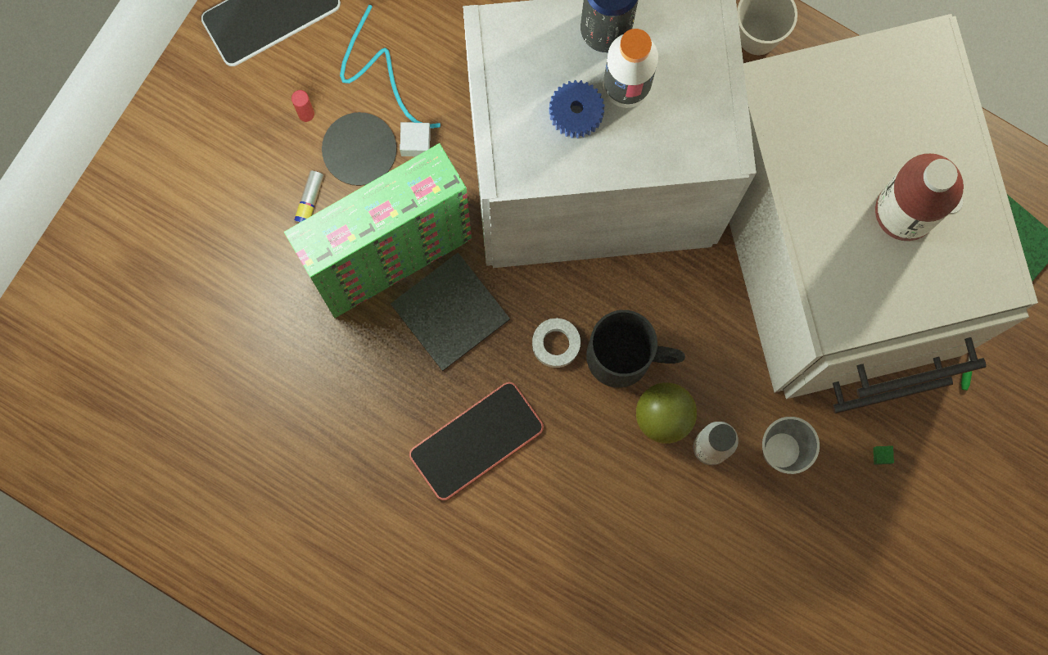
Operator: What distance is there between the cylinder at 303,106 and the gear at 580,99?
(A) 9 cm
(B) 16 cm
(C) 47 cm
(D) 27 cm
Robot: C
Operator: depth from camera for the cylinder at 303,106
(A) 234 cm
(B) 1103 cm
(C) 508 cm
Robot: A
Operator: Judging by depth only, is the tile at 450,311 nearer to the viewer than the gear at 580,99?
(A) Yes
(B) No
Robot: B
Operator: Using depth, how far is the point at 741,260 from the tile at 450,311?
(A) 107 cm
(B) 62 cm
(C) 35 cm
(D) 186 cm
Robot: C
